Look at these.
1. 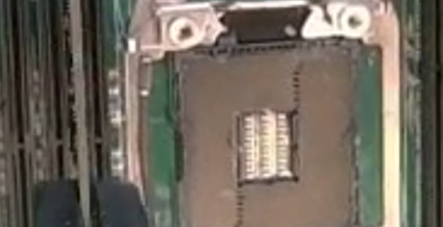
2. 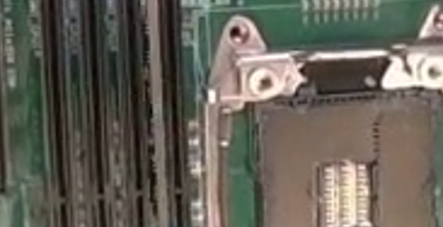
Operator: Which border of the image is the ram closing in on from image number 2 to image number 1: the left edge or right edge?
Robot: Left edge.
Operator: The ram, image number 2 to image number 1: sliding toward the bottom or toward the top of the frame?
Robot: Toward the top.
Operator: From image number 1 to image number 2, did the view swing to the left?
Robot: Yes.
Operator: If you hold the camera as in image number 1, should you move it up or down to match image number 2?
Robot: Up.
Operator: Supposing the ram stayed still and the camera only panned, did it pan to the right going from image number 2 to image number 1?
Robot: Yes.
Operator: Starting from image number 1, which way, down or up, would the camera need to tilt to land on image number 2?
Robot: Up.
